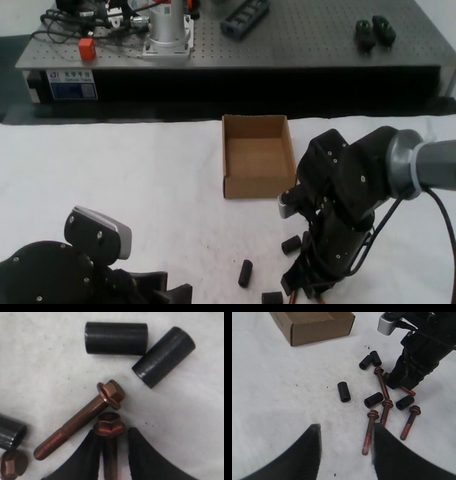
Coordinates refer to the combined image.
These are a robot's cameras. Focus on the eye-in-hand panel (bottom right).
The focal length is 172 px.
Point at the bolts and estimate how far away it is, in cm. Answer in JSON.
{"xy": [369, 427], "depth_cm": 27.4}
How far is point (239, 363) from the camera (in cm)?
29.3
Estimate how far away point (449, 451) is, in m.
0.299
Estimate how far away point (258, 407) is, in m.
0.253
